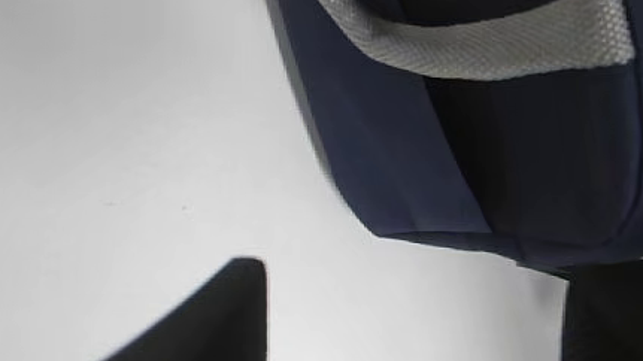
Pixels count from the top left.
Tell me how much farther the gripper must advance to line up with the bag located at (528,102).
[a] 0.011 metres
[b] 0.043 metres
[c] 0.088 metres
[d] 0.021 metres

c

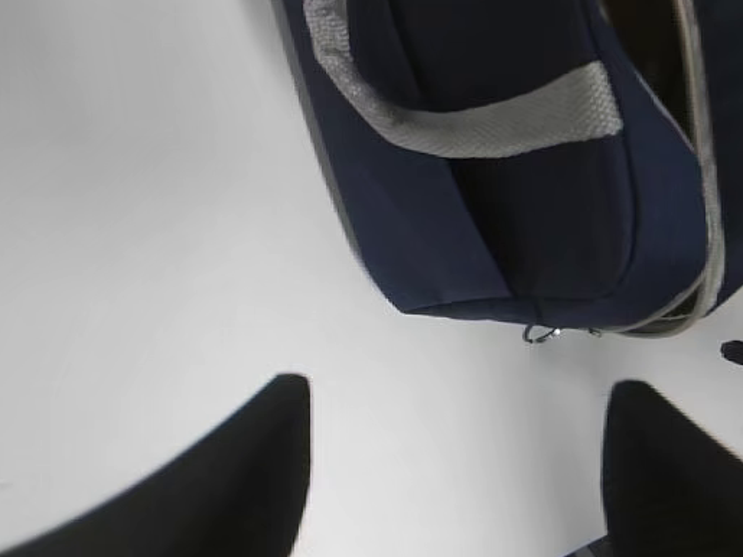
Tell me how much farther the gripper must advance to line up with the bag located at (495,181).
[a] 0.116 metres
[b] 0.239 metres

a

